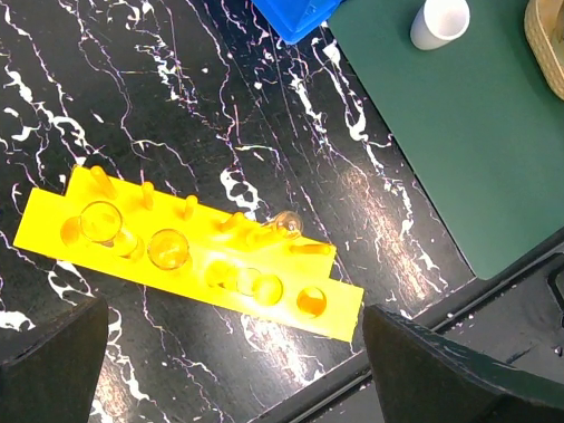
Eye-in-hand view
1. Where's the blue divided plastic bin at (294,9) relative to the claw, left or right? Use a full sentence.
To line up with the blue divided plastic bin, the gripper must shift right.
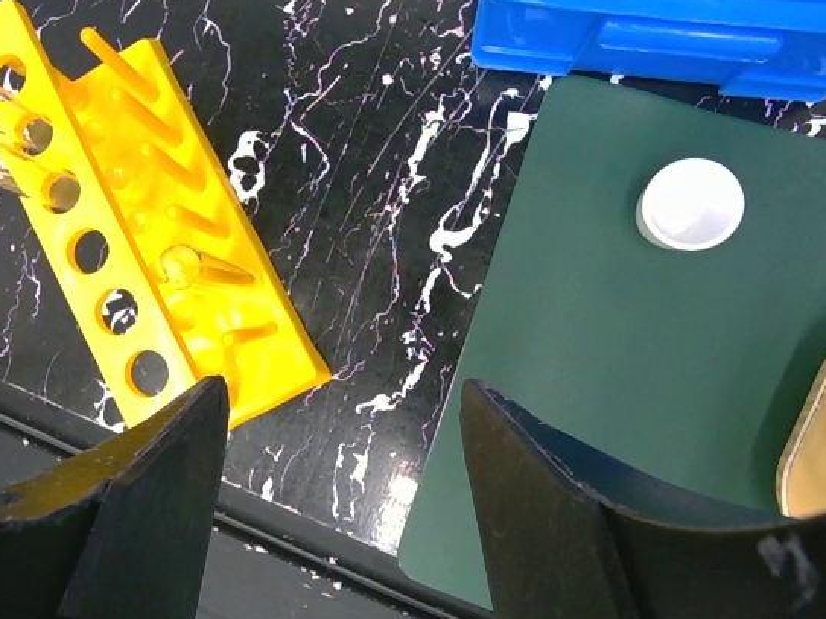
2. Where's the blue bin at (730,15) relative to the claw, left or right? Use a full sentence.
To line up with the blue bin, the gripper must shift right.
